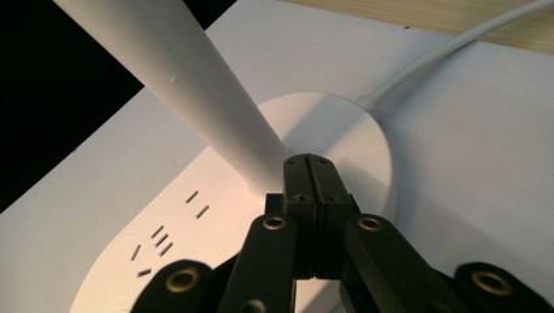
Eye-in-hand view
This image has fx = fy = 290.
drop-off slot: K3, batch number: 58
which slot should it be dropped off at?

slot K3

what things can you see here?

white base with a stem, white cord, black gripper

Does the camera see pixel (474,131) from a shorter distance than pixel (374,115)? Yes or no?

yes

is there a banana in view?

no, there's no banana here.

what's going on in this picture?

a black gripper is held over the rounded base of a white object with a thick stem and a cord coming out the back.

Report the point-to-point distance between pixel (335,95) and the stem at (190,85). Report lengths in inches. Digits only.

3

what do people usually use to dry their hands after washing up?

a towel

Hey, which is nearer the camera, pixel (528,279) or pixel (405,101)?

pixel (528,279)

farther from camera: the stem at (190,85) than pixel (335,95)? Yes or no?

no

